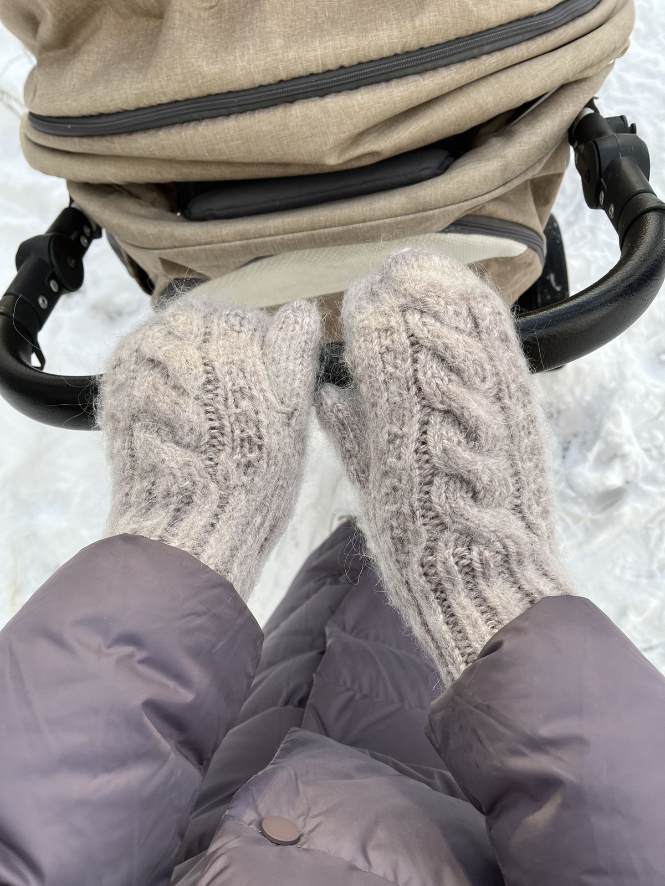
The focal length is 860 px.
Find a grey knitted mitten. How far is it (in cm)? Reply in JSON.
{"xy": [446, 452], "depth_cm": 41.6}
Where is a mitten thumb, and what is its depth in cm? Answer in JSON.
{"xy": [345, 429], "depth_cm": 45.0}
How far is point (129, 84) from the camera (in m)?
0.466
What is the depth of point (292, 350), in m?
0.438
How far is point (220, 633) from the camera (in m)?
0.405
